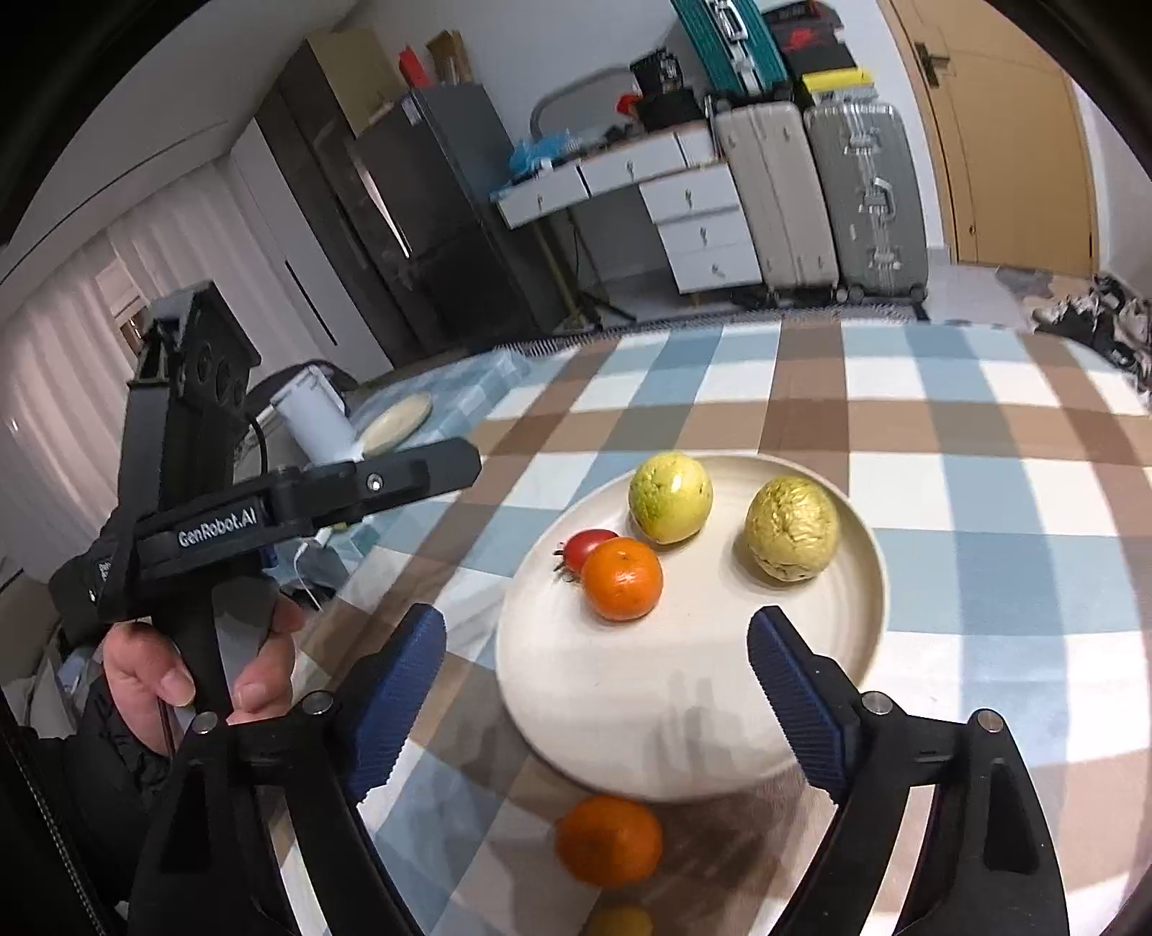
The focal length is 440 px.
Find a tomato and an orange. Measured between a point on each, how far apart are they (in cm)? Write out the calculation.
Tomato: pixel (585, 541), depth: about 24.6 cm
Orange: pixel (610, 843), depth: about 12.2 cm
Offset across the image: about 10.0 cm
Depth offset = 24.6 - 12.2 = 12.4 cm
Total distance = sqrt(offset across the image^2 + depth offset^2) = sqrt(10.0^2 + 12.4^2) = 15.9 cm
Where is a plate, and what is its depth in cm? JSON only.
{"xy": [402, 417], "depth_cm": 85.4}
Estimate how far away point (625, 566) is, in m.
0.211
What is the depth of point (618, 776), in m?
0.154
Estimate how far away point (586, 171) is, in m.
1.321
